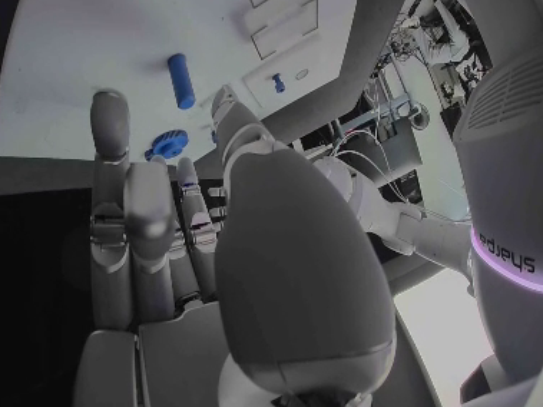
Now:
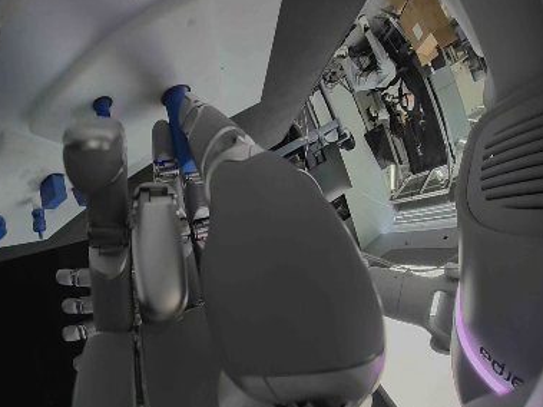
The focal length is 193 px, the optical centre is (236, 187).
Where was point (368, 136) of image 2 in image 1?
[444, 115]
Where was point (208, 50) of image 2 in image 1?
[317, 55]
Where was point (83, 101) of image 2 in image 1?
[269, 74]
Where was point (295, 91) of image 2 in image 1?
[361, 70]
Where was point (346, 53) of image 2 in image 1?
[417, 24]
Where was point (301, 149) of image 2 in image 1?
[372, 122]
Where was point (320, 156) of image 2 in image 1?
[391, 130]
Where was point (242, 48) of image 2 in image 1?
[331, 52]
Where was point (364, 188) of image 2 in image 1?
[437, 170]
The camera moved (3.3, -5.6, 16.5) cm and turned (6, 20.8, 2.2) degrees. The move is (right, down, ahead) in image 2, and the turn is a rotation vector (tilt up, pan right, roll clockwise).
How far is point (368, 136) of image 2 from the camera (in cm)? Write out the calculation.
In image 1: (444, 115)
Lens distortion: too large to triangulate
Estimated depth ≈ 268.1 cm
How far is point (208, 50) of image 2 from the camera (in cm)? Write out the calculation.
In image 1: (317, 55)
Lens distortion: too large to triangulate
Estimated depth ≈ 11.1 cm
